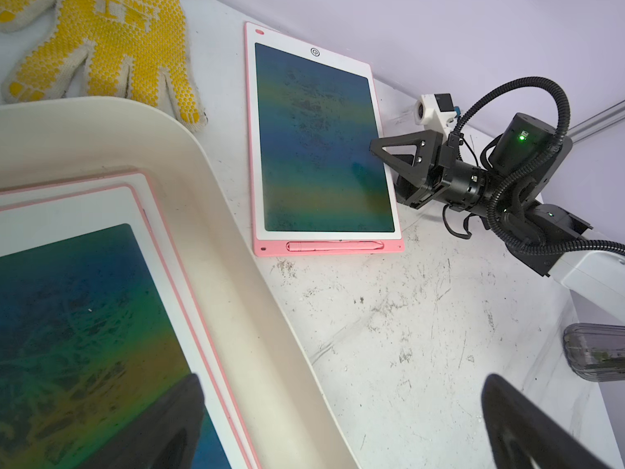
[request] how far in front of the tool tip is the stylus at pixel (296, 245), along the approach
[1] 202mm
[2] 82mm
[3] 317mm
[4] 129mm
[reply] 1
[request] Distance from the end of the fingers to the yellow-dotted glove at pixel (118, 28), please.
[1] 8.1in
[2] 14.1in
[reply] 2
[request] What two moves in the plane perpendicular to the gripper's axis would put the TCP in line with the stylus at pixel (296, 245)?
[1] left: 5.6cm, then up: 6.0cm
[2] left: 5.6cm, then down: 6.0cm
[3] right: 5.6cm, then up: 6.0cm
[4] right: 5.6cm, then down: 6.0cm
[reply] 2
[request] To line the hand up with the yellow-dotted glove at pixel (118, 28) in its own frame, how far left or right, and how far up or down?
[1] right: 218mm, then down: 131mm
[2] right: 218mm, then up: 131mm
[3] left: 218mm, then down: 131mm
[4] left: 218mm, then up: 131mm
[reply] 4
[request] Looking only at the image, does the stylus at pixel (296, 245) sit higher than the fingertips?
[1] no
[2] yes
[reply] 2
